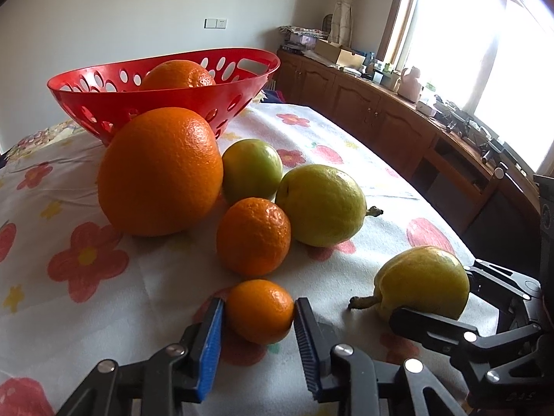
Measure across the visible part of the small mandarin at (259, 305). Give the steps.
Physical size ≈ 3.3 cm
Opposite edges: (259, 279), (259, 345)
Size in the image = 345 − 279 = 66 px
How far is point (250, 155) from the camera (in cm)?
15.0
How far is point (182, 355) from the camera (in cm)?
7.3
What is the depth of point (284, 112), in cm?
35.1
